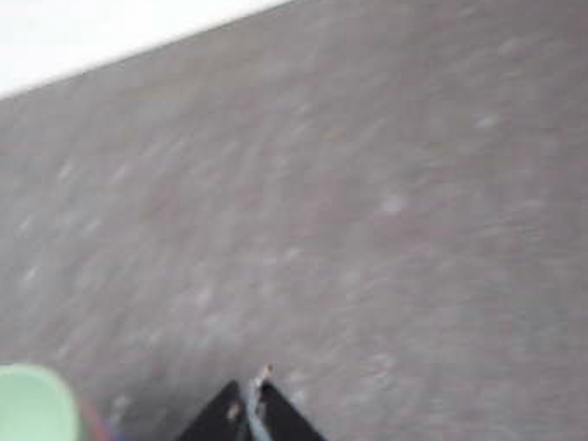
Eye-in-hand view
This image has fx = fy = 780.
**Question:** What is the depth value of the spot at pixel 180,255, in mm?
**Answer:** Approximately 572 mm.

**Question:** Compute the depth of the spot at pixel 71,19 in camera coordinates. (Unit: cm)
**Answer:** About 84.9 cm from the camera.

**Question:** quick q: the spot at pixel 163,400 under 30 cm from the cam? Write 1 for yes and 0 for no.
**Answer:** 0

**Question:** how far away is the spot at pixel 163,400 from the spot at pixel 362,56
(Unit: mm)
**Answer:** About 338 mm, straight-line.

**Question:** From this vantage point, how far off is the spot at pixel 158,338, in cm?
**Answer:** That's 52.0 cm.

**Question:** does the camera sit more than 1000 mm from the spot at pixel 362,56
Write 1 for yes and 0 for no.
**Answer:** 0

